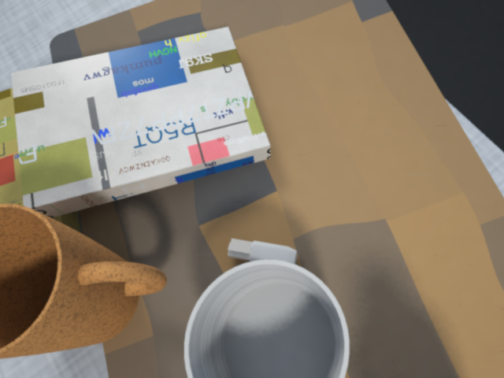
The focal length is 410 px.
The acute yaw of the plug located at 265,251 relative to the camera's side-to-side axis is 13°.
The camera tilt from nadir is 23°.
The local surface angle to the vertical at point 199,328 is 2°.
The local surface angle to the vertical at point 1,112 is 90°.
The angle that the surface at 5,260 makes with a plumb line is 3°.
